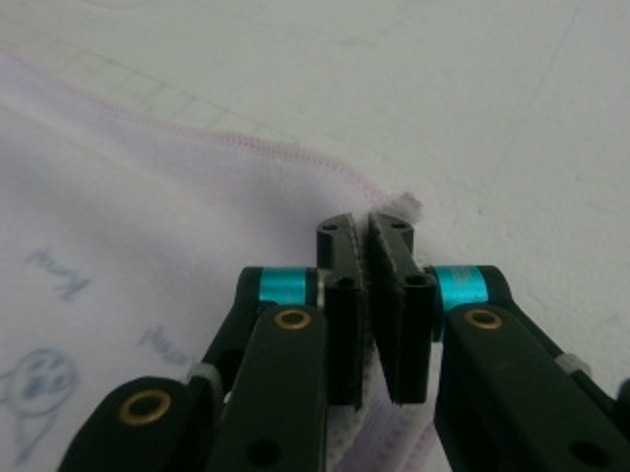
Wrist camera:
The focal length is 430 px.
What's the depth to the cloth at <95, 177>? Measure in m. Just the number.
0.168
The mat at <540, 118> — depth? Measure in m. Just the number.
0.171
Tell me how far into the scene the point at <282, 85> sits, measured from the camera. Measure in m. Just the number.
0.194
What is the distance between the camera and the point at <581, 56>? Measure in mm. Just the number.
188
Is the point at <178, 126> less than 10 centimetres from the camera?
Nope.
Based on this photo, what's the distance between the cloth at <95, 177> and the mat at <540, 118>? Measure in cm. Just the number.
17.9
